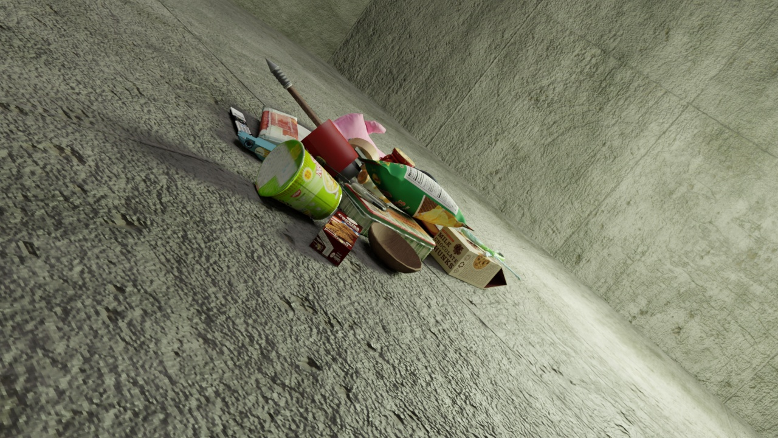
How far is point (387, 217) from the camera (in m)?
1.065
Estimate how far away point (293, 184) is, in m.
0.811
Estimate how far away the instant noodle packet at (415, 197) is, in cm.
119.5
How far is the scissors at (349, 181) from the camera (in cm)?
104.8
